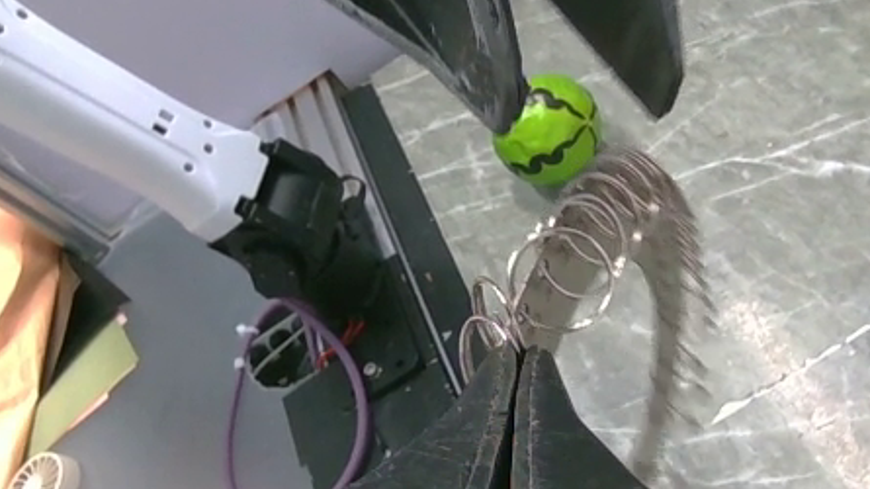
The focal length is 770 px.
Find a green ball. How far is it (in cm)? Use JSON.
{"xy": [552, 145], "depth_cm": 55.0}
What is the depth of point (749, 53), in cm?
60.4
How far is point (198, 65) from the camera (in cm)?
74.5
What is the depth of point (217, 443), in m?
0.60
